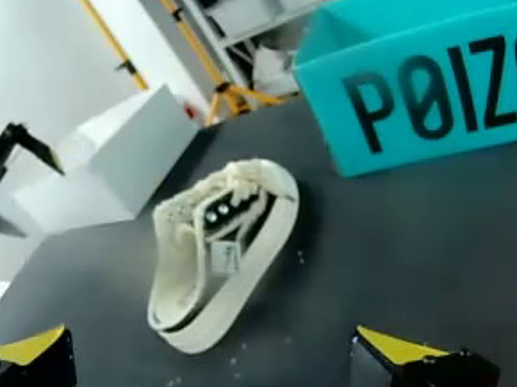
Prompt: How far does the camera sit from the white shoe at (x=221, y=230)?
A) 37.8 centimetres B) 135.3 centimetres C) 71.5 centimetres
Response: A

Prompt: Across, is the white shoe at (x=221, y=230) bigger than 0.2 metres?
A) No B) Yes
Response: A

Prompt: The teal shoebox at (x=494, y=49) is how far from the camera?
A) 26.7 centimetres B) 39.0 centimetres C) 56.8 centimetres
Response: A

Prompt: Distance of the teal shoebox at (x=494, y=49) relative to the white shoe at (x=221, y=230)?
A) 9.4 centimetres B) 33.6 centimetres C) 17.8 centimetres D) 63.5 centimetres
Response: B

